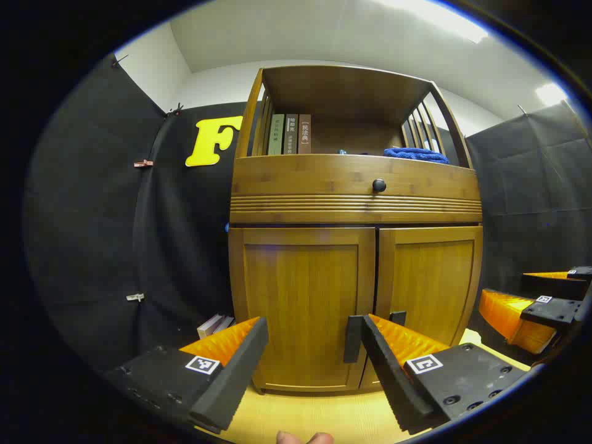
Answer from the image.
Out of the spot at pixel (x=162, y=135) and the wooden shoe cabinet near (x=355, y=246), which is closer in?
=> wooden shoe cabinet near (x=355, y=246)
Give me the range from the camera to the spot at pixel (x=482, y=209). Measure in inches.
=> 12.4
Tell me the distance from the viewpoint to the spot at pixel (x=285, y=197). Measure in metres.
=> 0.365
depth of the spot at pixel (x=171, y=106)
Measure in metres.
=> 0.858
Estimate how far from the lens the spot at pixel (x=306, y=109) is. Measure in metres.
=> 0.701
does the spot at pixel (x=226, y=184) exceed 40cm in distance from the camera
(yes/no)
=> Yes.
